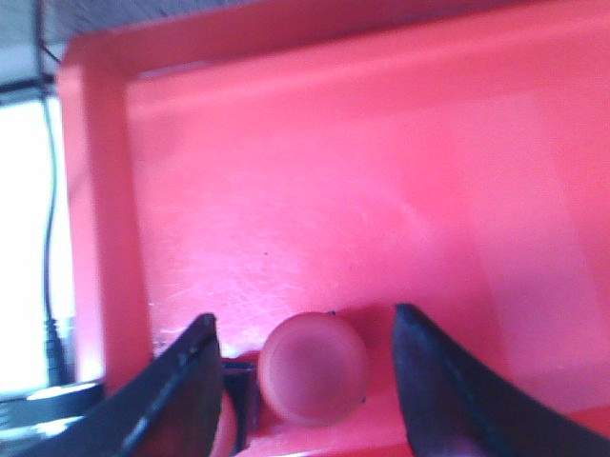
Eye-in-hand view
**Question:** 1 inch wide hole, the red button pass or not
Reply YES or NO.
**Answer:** NO

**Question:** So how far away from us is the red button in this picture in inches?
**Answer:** 6.3 inches

